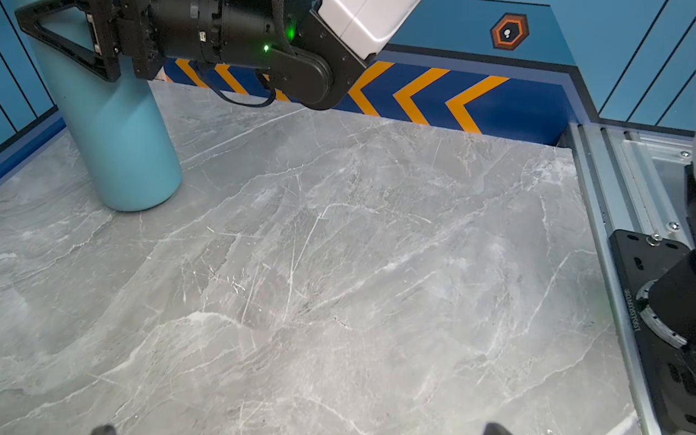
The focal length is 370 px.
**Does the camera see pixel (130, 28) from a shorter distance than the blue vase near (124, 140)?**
yes

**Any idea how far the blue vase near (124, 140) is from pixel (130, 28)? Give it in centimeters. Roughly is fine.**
Roughly 11 cm.

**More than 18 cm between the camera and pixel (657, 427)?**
yes

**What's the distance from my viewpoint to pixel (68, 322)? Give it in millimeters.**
Depth: 311 mm.

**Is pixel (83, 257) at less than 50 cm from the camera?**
yes

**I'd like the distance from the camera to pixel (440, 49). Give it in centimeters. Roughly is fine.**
Pixel (440, 49) sits about 57 cm away.

